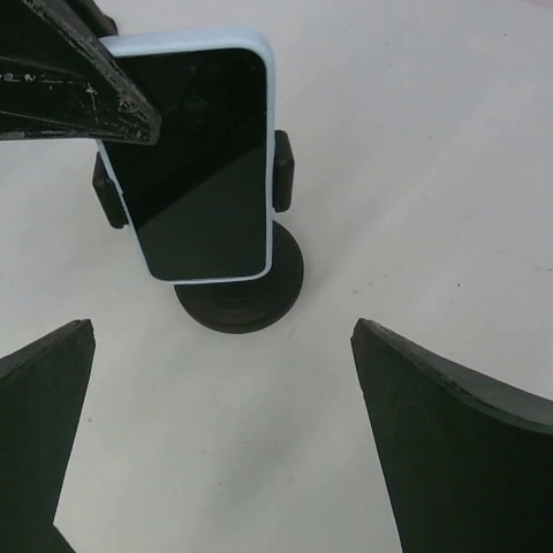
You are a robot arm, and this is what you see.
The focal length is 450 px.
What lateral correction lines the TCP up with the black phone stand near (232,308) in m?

Estimate: 0.007 metres right.

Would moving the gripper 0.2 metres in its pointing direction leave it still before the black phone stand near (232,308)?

No

